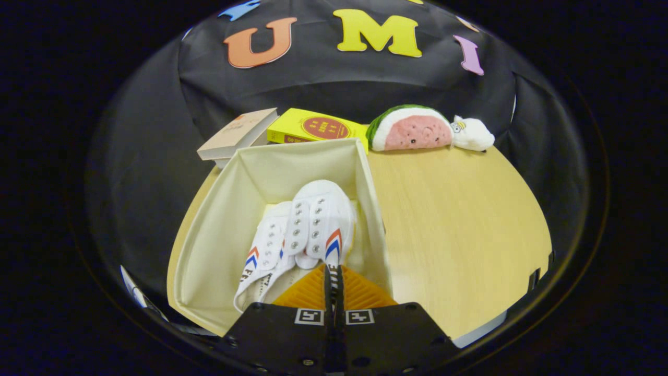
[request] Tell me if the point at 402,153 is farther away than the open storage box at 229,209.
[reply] Yes
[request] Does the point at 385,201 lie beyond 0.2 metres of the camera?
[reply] Yes
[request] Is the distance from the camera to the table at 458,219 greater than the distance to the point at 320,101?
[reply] No
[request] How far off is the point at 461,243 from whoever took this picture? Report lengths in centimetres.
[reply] 24.6 centimetres
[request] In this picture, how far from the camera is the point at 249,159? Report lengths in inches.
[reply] 9.5 inches
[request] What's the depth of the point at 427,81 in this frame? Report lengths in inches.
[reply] 18.8 inches
